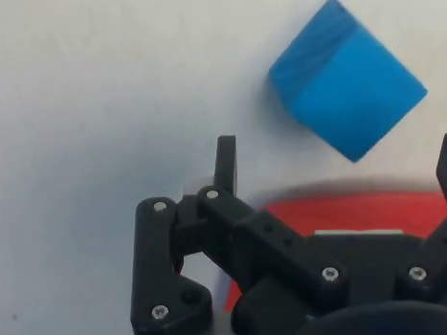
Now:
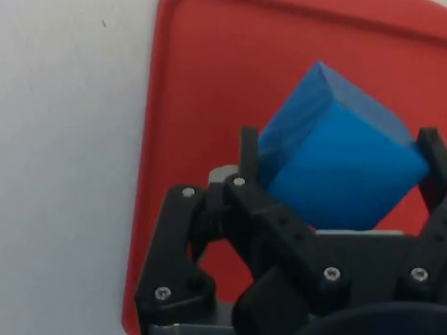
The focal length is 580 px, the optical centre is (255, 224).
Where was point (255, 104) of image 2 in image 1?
hidden
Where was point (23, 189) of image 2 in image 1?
out of view
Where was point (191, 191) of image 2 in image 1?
moved
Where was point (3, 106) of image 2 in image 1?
[53, 333]
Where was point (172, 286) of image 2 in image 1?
moved
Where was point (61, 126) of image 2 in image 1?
out of view
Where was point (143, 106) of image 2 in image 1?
hidden
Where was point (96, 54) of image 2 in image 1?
hidden
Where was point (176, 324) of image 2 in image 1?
moved
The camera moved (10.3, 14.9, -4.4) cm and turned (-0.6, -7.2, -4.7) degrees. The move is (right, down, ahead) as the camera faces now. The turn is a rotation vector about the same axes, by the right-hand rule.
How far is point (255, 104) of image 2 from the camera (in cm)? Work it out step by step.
Same point in image 1: hidden, so can't triangulate
Depth ≈ 44.4 cm
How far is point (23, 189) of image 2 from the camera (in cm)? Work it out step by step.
Same point in image 1: out of view, so can't triangulate
Depth ≈ 49.2 cm
